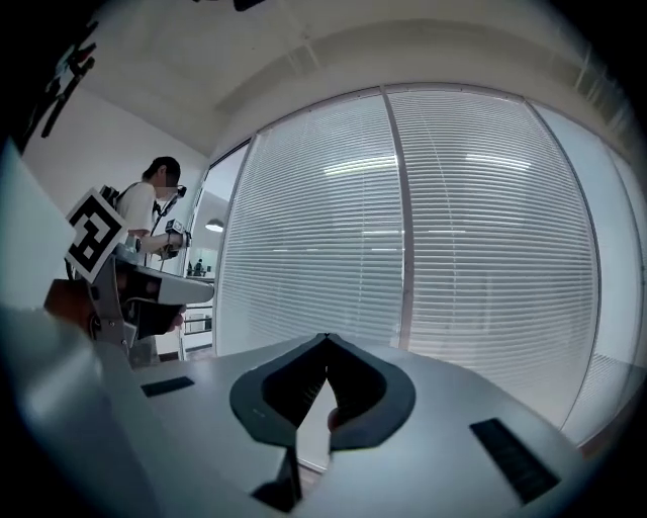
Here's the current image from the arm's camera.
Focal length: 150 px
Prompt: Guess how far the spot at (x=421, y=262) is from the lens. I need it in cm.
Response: 45.6

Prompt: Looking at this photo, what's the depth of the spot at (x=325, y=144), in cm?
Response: 70.1

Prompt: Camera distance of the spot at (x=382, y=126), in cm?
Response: 58.0

